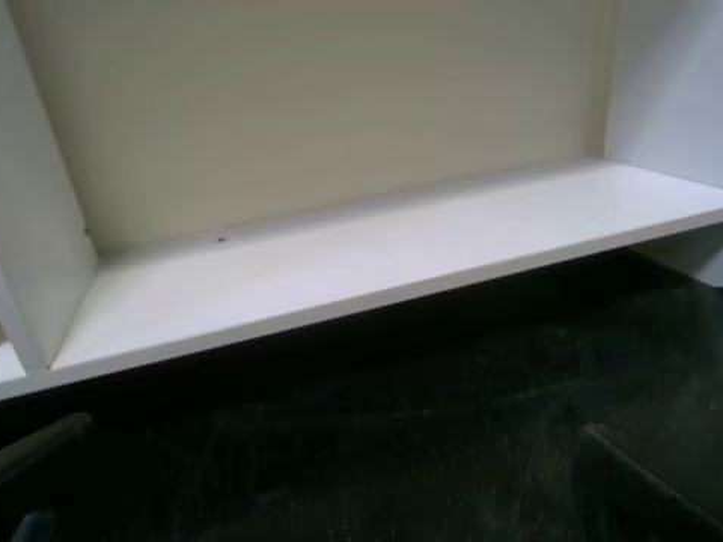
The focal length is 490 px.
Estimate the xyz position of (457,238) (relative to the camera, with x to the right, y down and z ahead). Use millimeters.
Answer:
(73, -25, 385)

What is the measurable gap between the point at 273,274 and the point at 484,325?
0.176m

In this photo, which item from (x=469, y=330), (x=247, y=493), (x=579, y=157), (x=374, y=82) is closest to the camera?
(x=247, y=493)

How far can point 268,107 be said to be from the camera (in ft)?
1.449

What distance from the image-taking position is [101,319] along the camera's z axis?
338mm

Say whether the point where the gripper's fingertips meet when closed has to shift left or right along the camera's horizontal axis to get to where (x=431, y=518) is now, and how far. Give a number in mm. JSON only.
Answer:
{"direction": "right", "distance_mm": 41}

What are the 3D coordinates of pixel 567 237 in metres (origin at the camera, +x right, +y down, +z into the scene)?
(0.149, -0.025, 0.365)

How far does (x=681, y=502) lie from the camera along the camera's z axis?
72 millimetres

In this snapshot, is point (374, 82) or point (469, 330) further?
point (374, 82)

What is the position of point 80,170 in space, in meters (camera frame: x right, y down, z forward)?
(-0.247, -0.088, 0.420)

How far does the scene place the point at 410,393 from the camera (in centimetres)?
34.8

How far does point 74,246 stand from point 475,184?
1.207ft

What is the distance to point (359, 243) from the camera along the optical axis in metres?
0.399

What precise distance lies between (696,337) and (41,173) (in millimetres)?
492

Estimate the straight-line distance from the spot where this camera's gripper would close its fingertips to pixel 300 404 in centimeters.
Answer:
26.6

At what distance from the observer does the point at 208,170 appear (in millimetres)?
449

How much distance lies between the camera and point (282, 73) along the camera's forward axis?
0.432 m

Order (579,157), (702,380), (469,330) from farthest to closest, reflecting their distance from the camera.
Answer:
1. (579,157)
2. (469,330)
3. (702,380)

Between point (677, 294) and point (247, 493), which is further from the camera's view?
point (677, 294)

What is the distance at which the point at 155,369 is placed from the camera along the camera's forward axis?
41.0cm

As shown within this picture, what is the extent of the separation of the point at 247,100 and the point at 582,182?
0.316 metres

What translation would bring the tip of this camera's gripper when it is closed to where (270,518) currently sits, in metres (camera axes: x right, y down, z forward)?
(-0.048, 0.110, 0.175)

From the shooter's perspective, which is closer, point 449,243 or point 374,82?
point 449,243

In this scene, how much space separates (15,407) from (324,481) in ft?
0.920

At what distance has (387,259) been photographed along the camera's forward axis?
0.364 meters

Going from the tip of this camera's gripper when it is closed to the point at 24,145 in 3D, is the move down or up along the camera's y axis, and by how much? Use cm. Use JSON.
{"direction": "up", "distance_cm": 11.9}
